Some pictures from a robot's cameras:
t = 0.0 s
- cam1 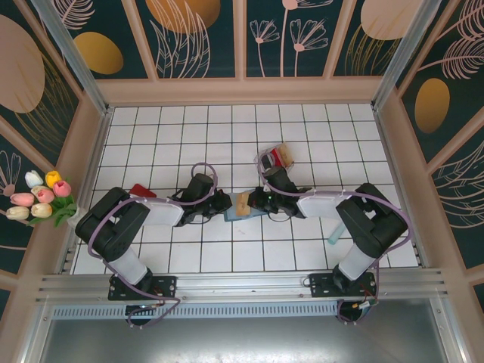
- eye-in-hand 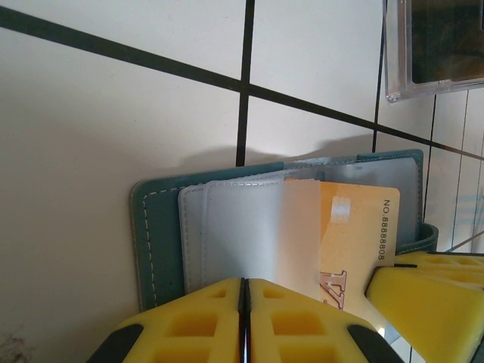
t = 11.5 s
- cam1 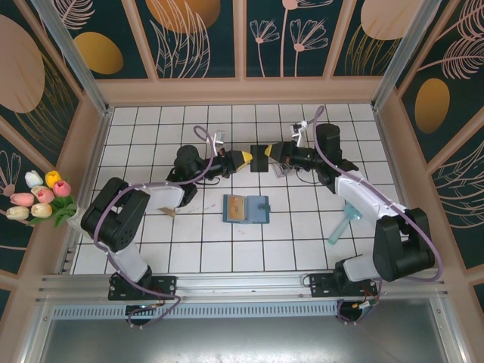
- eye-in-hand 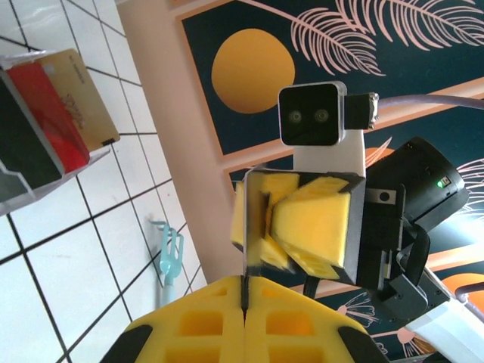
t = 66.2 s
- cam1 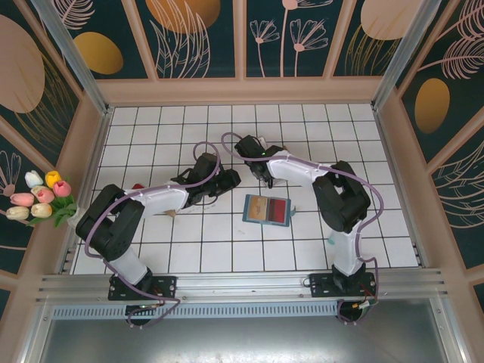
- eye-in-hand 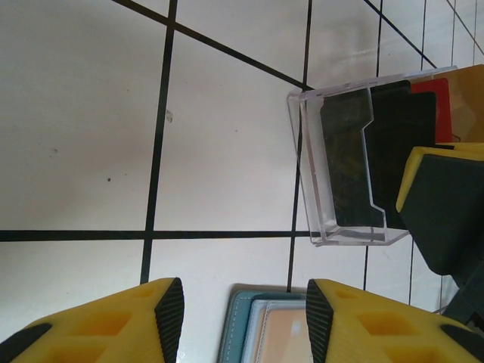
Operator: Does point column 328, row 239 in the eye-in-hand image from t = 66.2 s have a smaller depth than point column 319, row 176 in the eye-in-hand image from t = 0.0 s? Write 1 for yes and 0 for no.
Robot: 0
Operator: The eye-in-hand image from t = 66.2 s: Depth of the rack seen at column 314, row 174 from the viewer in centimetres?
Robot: ~21.2 cm
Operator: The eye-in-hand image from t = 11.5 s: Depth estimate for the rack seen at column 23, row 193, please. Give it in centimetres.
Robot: ~22.3 cm
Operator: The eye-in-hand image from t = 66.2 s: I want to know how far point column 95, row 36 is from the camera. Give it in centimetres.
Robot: ~12.1 cm
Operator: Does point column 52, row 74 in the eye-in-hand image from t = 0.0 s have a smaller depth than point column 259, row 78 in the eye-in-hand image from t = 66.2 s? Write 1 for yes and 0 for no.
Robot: 1
